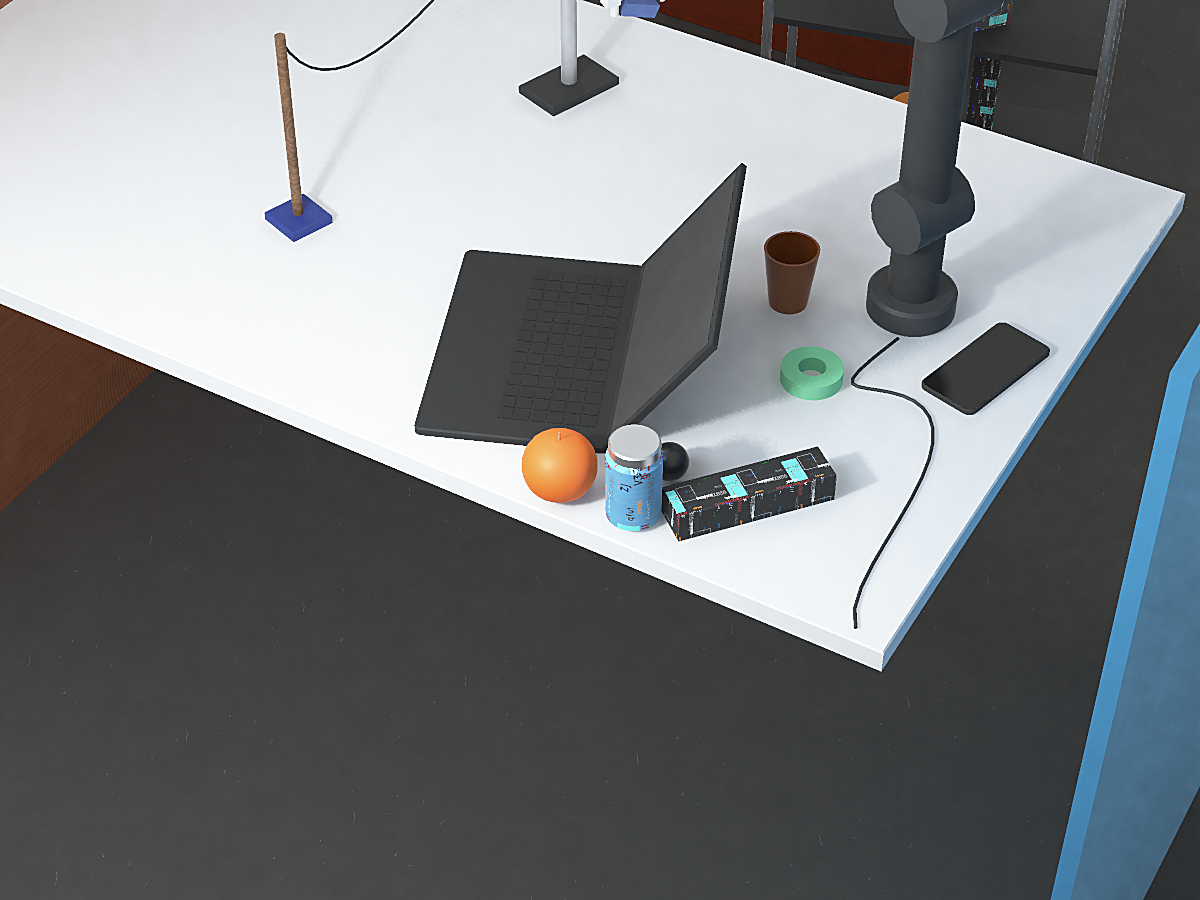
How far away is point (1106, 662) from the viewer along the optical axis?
2.227m

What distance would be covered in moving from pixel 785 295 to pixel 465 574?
0.990m

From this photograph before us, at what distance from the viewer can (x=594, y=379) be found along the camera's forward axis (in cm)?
268.0

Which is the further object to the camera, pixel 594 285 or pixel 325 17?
pixel 325 17

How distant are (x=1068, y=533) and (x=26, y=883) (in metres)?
1.630

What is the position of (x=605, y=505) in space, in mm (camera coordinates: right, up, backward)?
(6, -59, -2525)

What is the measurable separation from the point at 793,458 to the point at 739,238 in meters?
0.434

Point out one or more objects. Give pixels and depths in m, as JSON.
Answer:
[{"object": "ball", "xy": [674, 461], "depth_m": 2.549}, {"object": "box", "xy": [748, 493], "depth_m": 2.511}]

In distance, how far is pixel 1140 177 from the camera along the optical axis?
431.4 cm

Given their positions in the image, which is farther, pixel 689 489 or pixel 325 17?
pixel 325 17

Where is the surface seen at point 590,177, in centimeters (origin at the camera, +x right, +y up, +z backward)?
(-1.2, 34.3, -297.9)

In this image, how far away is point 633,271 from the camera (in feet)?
9.264

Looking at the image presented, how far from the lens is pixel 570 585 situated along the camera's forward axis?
3.563 metres

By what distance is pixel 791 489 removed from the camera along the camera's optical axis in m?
2.521

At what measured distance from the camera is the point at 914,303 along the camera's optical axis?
2.746m

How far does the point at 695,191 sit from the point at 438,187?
1.056 feet

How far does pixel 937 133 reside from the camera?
2581 millimetres

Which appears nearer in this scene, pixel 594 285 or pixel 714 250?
pixel 714 250
